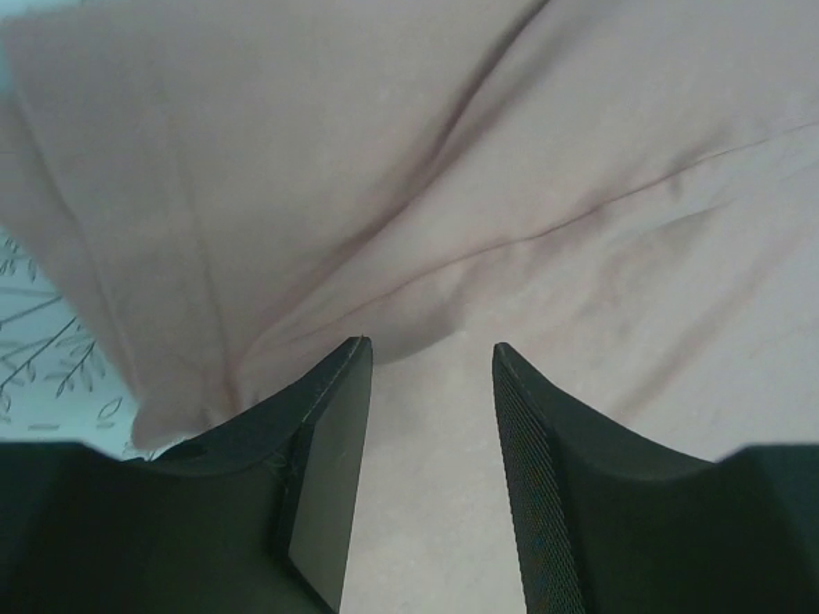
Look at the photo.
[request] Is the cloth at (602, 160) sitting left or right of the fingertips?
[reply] Right.
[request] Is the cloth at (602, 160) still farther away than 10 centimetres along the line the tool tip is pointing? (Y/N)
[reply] N.
